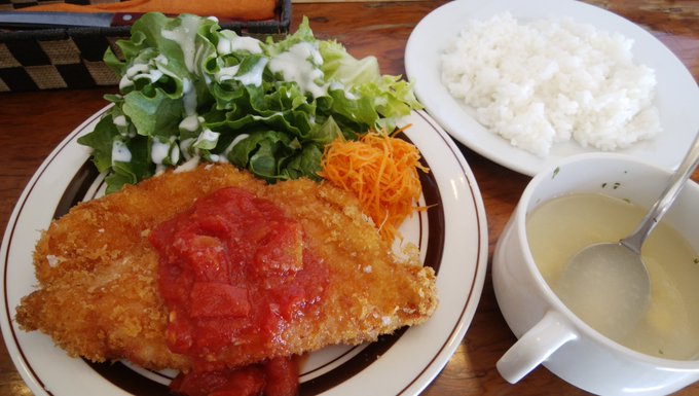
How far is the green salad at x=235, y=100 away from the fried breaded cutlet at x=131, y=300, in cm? 12.2
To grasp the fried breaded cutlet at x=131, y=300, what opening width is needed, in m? 0.091
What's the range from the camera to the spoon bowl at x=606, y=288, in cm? 26.2
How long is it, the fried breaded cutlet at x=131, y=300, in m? 0.178
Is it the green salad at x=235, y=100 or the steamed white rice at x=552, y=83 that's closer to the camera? green salad
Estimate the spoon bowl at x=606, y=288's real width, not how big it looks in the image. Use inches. 1.6
